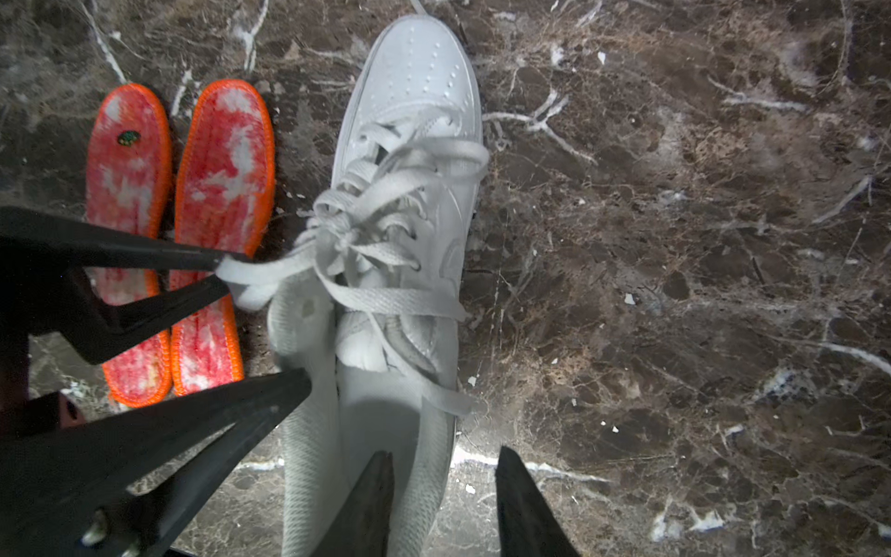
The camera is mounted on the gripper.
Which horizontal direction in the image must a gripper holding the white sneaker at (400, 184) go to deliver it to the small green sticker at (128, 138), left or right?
left
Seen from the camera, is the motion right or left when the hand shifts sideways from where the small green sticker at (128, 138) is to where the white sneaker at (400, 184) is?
right
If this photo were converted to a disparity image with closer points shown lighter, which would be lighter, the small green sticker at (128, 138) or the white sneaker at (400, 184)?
the white sneaker
